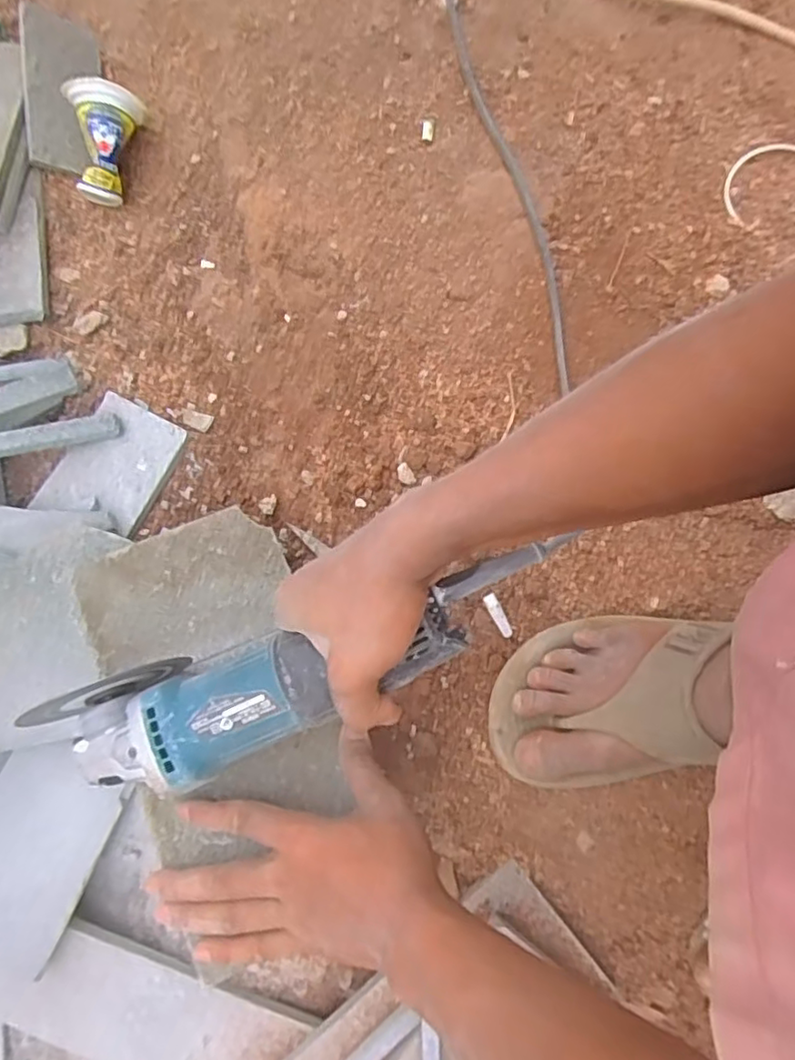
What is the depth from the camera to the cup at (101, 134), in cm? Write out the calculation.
Edges: (98, 76), (118, 207)
True span across the view ≈ 12.0 cm
Span in pixels = √((118 − 98)² + (207 − 76)²) = 133 px
Focal length ≈ 620 px
Distance from the camera = focal length × true span / span in pixels = 620 × 12.0 / 133 = 55.9 cm
